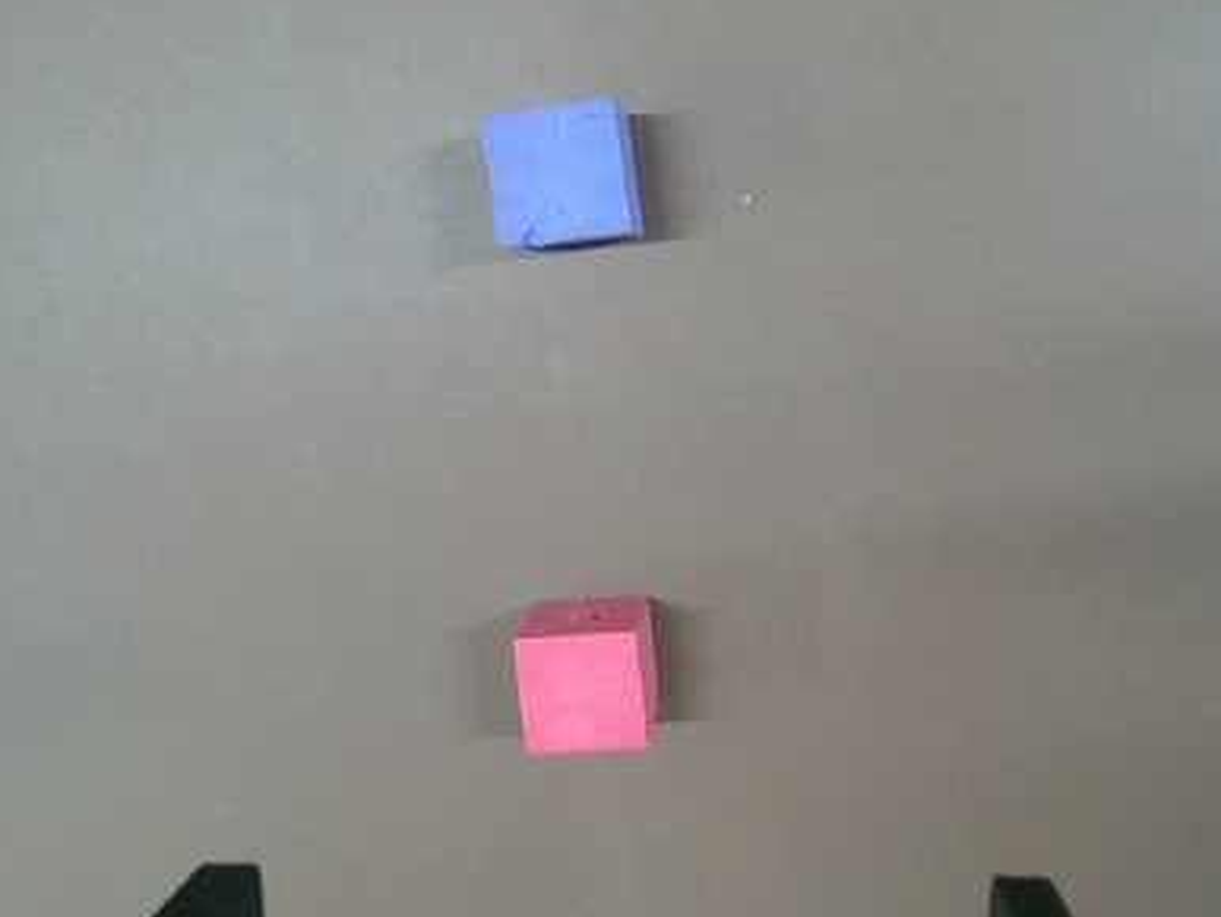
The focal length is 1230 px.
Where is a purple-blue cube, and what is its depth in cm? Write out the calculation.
Position in the image: (558, 159)
Edges: (492, 183), (634, 166)
Span in pixels = √((634 − 492)² + (183 − 166)²) = 143 px
Physical span ≈ 6.4 cm
Distance = focal length × physical span / span in pixels = 1230 × 6.4 / 143 = 55.0 cm
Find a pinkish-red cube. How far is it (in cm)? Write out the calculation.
Position in the image: (580, 649)
Edges: (580, 602), (591, 750)
Span in pixels = √((591 − 580)² + (750 − 602)²) = 148 px
Physical span ≈ 7.3 cm
Distance = focal length × physical span / span in pixels = 1230 × 7.3 / 148 = 60.7 cm
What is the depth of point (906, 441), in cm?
61.6
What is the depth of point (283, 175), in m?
0.606
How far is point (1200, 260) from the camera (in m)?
0.593
